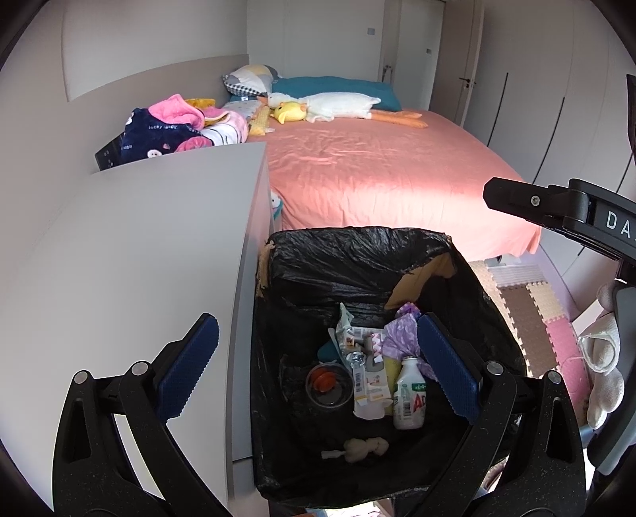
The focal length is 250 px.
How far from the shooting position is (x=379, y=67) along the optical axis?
2298 millimetres

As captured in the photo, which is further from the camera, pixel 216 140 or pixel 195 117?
pixel 216 140

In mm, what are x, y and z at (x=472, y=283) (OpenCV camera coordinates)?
(232, 47, 321)

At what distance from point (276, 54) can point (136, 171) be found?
2.661 meters

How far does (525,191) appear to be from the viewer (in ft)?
0.283

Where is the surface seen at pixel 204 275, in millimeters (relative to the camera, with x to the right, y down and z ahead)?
(-109, 21, 214)

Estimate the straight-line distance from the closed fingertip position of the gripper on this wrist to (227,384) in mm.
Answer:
92

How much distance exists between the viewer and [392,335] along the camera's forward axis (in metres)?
0.438

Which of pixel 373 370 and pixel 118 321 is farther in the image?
pixel 373 370

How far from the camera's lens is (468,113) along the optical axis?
206.6 cm

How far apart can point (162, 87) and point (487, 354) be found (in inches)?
49.38

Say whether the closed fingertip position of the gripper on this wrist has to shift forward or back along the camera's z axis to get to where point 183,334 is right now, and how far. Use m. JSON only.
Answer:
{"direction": "forward", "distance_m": 0.041}

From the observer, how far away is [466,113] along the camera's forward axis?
1.983m

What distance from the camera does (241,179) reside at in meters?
0.334

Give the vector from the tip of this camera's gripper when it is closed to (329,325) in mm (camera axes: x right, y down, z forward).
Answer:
(19, 109, 340)

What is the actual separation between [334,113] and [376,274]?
1352mm

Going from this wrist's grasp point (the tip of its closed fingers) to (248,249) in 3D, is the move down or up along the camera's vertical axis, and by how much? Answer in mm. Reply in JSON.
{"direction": "up", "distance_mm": 38}

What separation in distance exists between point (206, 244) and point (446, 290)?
0.385m

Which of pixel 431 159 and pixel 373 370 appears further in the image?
pixel 431 159

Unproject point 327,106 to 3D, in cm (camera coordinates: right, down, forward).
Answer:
(5.2, -93.9, 137.8)

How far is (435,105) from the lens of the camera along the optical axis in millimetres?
2555

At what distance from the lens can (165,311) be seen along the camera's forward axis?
0.601 feet

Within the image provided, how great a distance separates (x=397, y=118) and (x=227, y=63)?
1.374m

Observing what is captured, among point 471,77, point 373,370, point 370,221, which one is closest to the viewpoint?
point 373,370

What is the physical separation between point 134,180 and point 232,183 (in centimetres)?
22.2

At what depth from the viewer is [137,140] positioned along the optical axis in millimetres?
471

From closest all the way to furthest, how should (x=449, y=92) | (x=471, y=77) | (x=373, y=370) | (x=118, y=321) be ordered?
1. (x=118, y=321)
2. (x=373, y=370)
3. (x=471, y=77)
4. (x=449, y=92)
